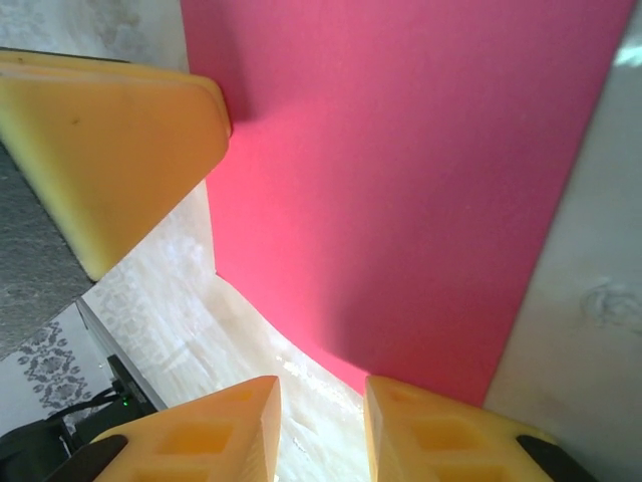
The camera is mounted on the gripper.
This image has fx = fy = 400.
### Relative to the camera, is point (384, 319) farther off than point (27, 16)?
no

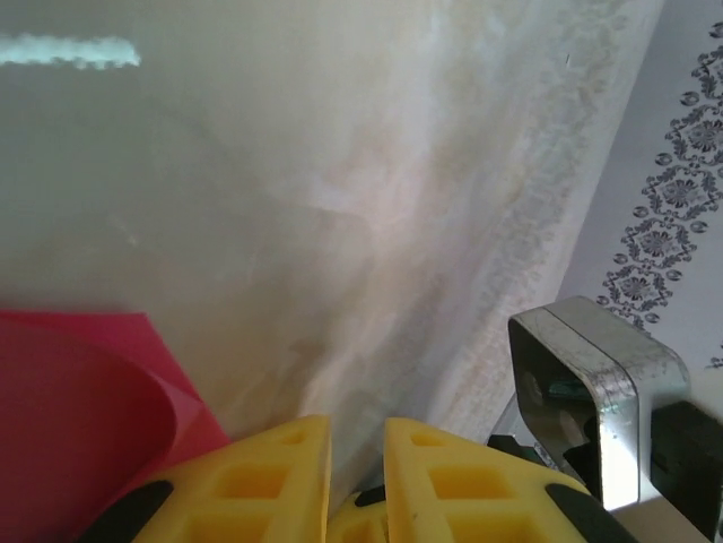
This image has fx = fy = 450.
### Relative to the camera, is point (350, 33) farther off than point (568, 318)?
no

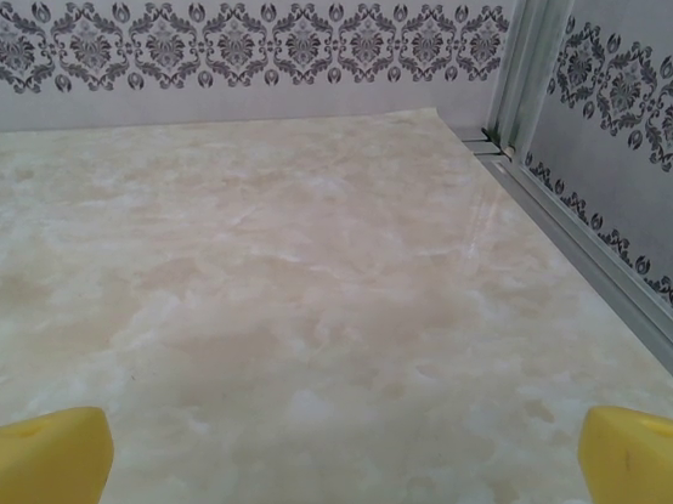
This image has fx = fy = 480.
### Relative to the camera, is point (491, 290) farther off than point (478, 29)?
no

